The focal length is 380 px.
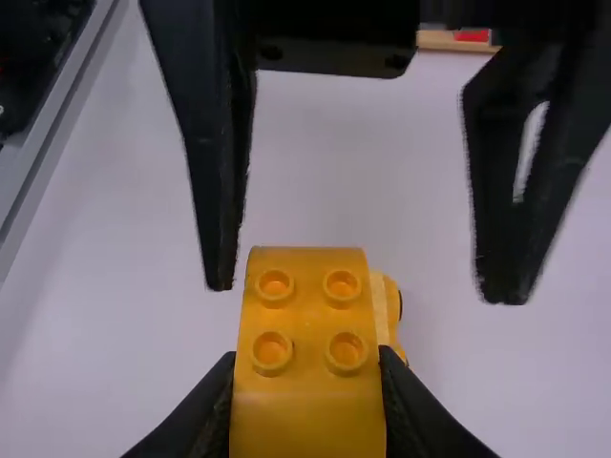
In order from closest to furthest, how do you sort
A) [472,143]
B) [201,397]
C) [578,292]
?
1. [201,397]
2. [472,143]
3. [578,292]

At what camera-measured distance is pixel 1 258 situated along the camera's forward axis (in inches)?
11.14

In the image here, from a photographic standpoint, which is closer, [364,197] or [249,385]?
[249,385]

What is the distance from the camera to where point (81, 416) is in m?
0.241

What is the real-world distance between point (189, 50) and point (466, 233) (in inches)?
11.65

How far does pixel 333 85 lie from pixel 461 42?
0.529ft

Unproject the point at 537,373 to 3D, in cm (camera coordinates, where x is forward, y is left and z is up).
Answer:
(26.4, -16.5, -10.0)

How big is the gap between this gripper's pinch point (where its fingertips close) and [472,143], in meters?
0.084

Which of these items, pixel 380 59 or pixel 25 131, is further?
pixel 25 131

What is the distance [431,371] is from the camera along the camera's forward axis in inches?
10.34

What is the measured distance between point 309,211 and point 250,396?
0.252 m

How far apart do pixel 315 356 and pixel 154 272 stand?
242 millimetres

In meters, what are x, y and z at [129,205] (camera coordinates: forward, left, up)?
(0.319, 0.152, 0.024)

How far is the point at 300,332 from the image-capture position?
8.4 cm

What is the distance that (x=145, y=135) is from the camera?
35.7 centimetres

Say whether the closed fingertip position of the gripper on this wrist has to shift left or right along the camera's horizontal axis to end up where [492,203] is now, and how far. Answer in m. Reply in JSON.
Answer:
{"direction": "right", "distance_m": 0.051}

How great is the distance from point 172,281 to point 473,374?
0.758 feet

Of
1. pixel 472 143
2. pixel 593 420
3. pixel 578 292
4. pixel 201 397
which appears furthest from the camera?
pixel 578 292

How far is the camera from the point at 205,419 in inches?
2.55

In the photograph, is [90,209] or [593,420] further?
[90,209]

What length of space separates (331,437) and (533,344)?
262 mm

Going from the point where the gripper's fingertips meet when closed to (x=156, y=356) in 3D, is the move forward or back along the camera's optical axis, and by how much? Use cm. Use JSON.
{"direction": "forward", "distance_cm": 16.6}

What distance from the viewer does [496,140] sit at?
0.372ft

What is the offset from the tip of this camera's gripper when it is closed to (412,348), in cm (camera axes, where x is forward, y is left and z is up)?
(17.5, -7.6, -4.9)

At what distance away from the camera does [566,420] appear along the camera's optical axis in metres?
0.251

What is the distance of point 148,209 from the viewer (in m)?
0.317

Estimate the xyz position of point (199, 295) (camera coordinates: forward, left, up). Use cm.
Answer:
(28.3, 8.1, -4.7)
